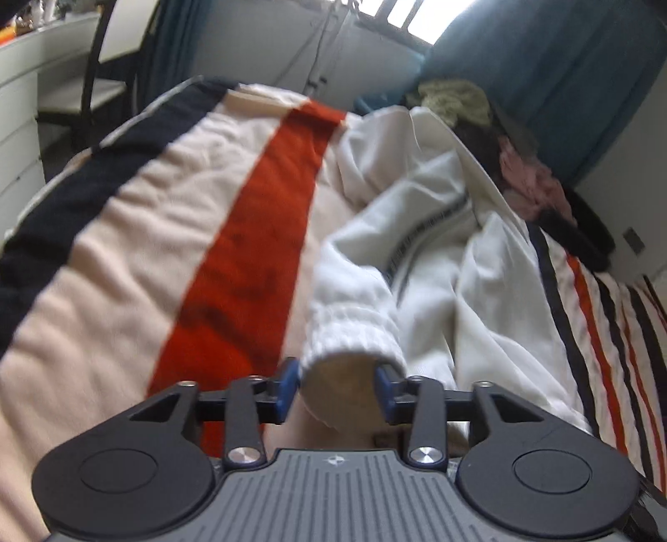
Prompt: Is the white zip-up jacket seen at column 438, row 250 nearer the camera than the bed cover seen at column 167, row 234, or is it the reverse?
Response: the bed cover

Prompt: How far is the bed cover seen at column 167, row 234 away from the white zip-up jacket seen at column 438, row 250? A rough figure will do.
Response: ~33 centimeters

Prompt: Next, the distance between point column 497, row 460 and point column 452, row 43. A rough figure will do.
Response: ~177 centimeters

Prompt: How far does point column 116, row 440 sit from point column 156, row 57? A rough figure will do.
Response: ~191 centimeters

